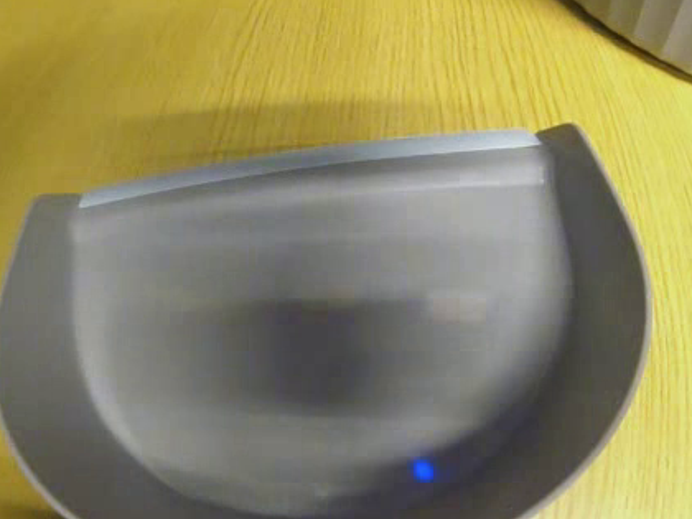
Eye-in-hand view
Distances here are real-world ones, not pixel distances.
I'd like to know the distance between the spot at (386,51) and the spot at (407,124).
Answer:
approx 5.0cm
What's the distance to the spot at (386,51) from the camera position?
Answer:
That's 21.3cm.
What distance separates the spot at (299,340) from the camera?
Answer:
Around 15.0cm.
The spot at (206,251) — depth?
Answer:
Roughly 16.1cm.
How far back from the lens is the spot at (671,320)?
Answer:
The camera is 14.8cm from the spot at (671,320).
I'd like the distance from the camera to the spot at (674,297).
Answer:
About 15.2cm from the camera.
